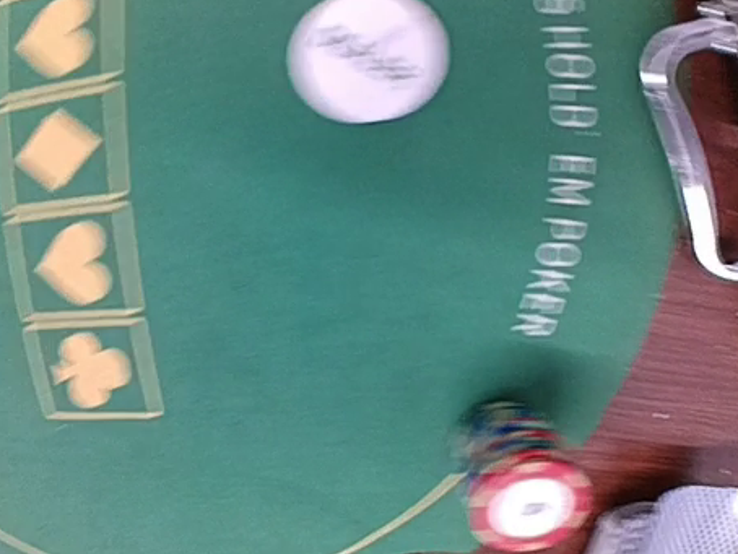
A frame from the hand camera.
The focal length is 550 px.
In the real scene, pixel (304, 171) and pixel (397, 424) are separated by 105 mm, point to point.
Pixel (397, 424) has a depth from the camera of 216 mm.
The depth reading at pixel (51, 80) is 182 mm.
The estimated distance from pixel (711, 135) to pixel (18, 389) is 317 mm.
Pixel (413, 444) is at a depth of 218 mm.
